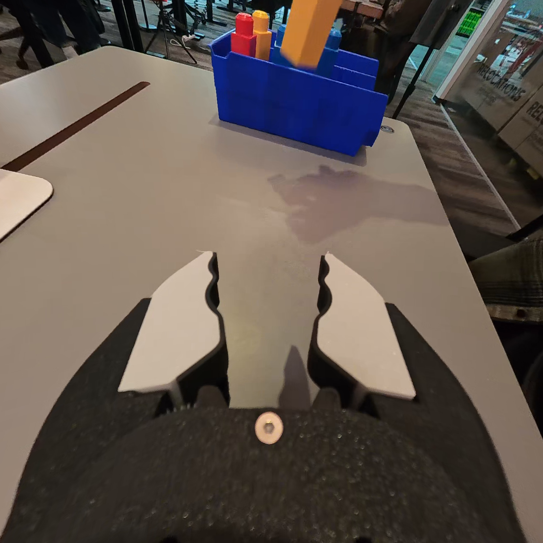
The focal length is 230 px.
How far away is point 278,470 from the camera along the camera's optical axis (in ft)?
0.14

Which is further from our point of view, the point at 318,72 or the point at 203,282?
the point at 318,72

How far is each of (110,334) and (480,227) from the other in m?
2.29

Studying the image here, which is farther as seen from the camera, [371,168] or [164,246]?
[371,168]

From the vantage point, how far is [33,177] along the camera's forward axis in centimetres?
26.6

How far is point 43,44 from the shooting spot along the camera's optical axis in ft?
5.30

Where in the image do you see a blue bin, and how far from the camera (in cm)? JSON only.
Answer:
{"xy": [296, 111], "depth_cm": 38.3}

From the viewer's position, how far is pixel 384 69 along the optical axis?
146.9cm

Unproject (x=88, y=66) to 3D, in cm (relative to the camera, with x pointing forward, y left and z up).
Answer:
(46.4, 37.4, 41.8)

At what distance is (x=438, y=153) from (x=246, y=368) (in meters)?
3.01

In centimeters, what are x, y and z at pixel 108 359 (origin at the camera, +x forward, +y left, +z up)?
(6.7, 4.8, -2.6)

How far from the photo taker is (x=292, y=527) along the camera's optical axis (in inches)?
1.47

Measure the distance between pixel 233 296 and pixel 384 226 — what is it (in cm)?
23.7

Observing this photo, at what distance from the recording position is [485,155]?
2387mm

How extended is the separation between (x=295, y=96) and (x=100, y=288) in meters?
0.39

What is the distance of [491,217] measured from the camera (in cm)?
178.3

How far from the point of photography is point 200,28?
3382mm

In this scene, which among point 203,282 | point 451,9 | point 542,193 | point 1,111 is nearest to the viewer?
point 203,282
